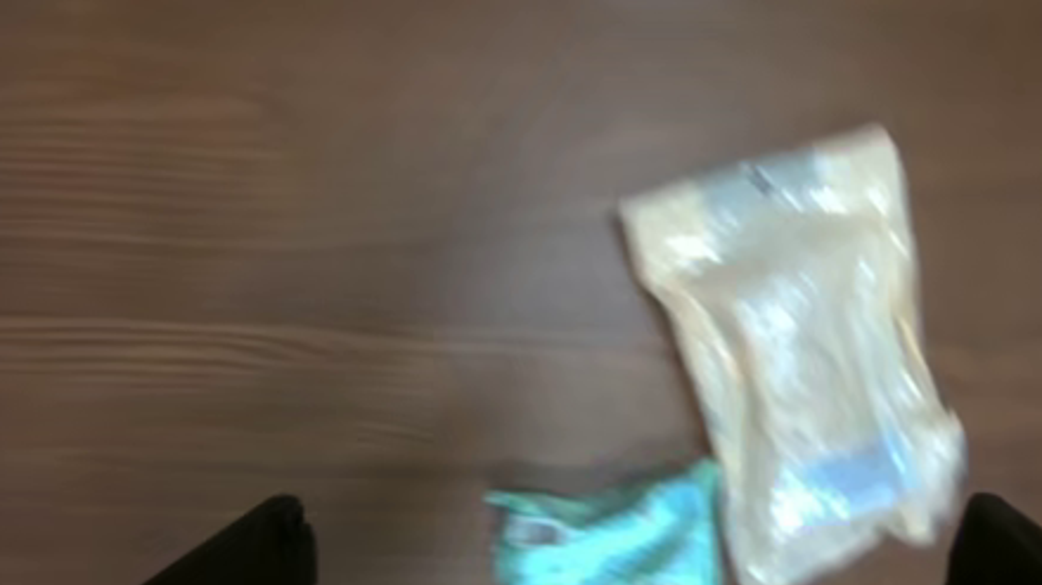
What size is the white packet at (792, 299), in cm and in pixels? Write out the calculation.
Physical span ≈ 22.6 cm
Edge pixels: (752, 161), (866, 547)
Span in pixels = √((866 - 752)² + (547 - 161)²) = 402 px
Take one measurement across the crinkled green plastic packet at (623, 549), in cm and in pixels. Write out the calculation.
Physical span ≈ 11.7 cm
Edge pixels: (495, 568), (716, 537)
Span in pixels = √((716 - 495)² + (568 - 537)²) = 223 px
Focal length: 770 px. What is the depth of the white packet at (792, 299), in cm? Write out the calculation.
Depth = focal length × physical span / span in pixels = 770 × 22.6 / 402 = 43.3 cm
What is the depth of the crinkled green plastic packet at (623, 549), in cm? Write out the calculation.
Depth = focal length × physical span / span in pixels = 770 × 11.7 / 223 = 40.4 cm
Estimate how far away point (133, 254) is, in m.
0.401
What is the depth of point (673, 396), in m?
0.436
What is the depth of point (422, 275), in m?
0.421
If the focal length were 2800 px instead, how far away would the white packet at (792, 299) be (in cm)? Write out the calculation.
Depth = focal length × physical span / span in pixels = 2800 × 22.6 / 402 = 157.4 cm
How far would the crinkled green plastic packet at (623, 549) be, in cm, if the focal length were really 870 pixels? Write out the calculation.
Depth = focal length × physical span / span in pixels = 870 × 11.7 / 223 = 45.6 cm
